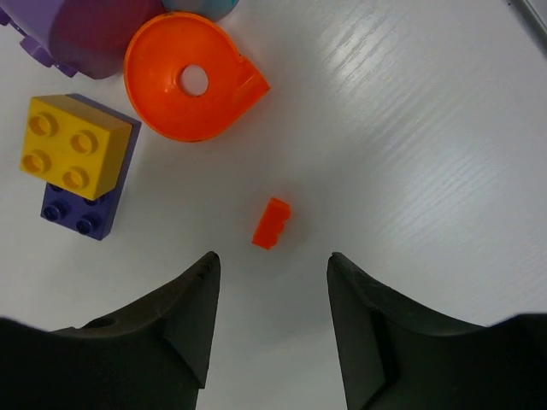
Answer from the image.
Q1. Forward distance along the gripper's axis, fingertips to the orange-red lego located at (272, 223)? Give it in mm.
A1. Looks like 21 mm.

